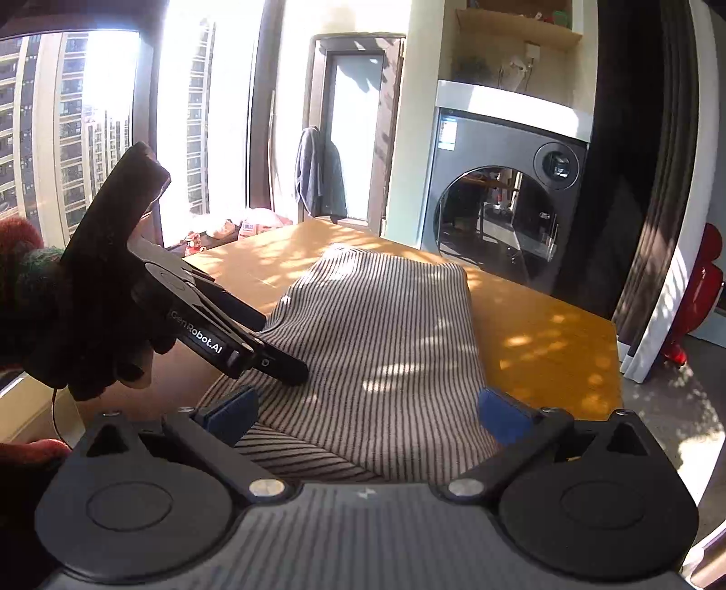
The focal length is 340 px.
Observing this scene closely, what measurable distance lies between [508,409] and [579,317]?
1.281ft

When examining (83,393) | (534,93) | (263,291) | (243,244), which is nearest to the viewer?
(83,393)

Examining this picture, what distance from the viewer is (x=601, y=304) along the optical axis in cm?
120.8

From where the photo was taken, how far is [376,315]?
11.32 inches

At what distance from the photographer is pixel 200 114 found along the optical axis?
109.8 centimetres

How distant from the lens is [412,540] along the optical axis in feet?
0.136

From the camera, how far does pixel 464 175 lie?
117.2 centimetres

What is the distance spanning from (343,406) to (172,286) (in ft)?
0.414

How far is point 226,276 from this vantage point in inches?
16.39

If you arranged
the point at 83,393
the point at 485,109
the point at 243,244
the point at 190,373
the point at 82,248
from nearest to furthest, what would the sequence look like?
1. the point at 82,248
2. the point at 83,393
3. the point at 190,373
4. the point at 243,244
5. the point at 485,109

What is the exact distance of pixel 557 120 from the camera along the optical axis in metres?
0.979

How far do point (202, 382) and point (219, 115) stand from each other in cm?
143.0

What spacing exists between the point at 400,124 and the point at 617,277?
1099 millimetres

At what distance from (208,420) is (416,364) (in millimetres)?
176

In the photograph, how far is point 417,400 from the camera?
0.217 metres

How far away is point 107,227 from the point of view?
0.471 ft

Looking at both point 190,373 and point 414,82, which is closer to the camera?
point 190,373

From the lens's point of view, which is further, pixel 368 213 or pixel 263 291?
pixel 368 213

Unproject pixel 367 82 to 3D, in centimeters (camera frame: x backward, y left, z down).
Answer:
(-119.6, -0.3, -95.1)

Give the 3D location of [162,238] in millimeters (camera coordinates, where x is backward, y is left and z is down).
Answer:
(-1003, 707, -244)

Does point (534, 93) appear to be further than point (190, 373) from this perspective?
Yes

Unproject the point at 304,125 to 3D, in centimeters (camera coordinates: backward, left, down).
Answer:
(-132.5, 27.6, -81.3)

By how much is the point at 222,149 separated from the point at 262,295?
1.321 metres
